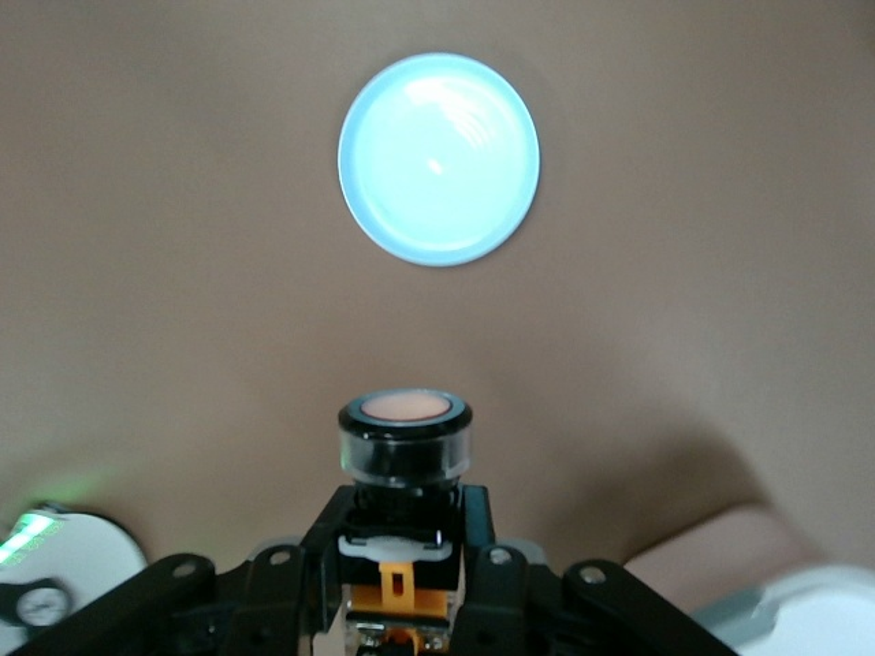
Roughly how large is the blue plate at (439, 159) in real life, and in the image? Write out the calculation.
Real size ≈ 19.0 cm
Edges: (438, 53), (438, 265)
Apparent size = 265 - 53 = 212 px
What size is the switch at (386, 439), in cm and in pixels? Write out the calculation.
Real size ≈ 3.3 cm
Edges: (341, 442), (469, 434)
Apparent size = sqrt((469 - 341)^2 + (442 - 434)^2) = 128 px
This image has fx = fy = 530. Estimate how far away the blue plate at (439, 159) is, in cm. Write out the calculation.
Depth = focal length * real size / apparent size = 530 * 19.0 / 212 = 47.5 cm
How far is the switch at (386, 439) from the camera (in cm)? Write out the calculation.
Depth = focal length * real size / apparent size = 530 * 3.3 / 128 = 13.7 cm
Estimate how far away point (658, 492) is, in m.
0.561
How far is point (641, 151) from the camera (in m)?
0.488
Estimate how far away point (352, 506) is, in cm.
14.5
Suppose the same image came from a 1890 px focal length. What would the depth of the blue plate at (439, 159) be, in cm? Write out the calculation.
Depth = focal length * real size / apparent size = 1890 * 19.0 / 212 = 169.4 cm
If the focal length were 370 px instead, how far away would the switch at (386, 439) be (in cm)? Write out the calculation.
Depth = focal length * real size / apparent size = 370 * 3.3 / 128 = 9.5 cm
